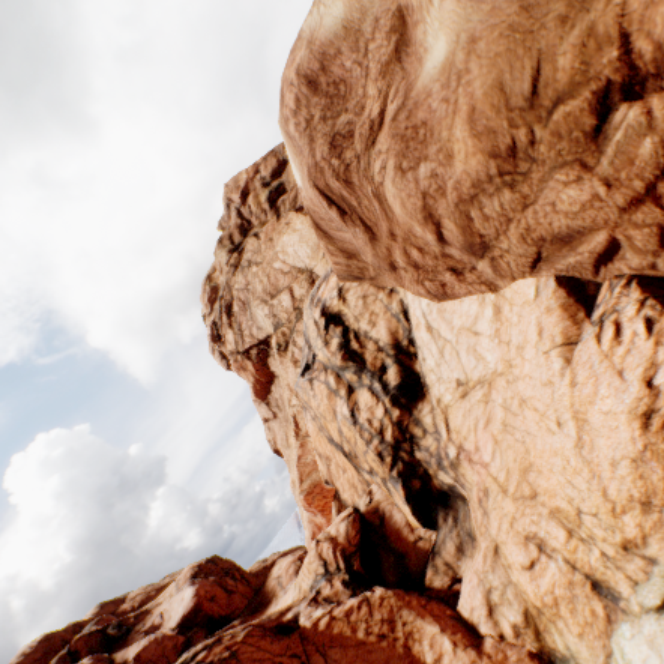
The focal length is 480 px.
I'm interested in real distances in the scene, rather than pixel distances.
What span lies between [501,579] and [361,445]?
19.5ft

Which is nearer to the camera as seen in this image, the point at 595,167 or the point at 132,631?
the point at 595,167

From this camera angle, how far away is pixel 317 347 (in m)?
16.2

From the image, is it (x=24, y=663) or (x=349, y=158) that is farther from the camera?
(x=24, y=663)

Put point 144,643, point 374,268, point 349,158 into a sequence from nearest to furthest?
point 349,158 < point 374,268 < point 144,643

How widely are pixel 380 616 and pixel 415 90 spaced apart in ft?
36.7

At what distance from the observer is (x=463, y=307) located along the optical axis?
1177 centimetres

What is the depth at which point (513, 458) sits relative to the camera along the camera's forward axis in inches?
373

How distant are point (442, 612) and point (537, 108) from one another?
386 inches

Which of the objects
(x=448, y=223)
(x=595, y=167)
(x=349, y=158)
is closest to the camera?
(x=595, y=167)

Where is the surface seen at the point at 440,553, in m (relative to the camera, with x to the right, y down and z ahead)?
(2.84, 5.76, 11.83)

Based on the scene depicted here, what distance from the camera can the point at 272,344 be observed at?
102 ft

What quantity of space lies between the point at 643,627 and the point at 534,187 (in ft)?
23.0

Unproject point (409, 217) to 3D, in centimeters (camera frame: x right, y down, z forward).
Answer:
(177, -253, 1104)

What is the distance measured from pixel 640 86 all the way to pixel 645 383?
4.02 m

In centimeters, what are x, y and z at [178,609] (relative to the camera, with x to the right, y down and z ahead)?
(-1609, 2919, 4870)

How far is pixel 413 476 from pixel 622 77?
970 cm

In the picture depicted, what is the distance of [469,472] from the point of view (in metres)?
10.9

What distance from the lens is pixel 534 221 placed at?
28.4 ft

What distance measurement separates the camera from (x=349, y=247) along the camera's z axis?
14568 mm

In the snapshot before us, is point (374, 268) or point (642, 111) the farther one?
point (374, 268)

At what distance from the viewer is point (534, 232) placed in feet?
28.7

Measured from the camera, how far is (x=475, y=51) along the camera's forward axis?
8.36 meters
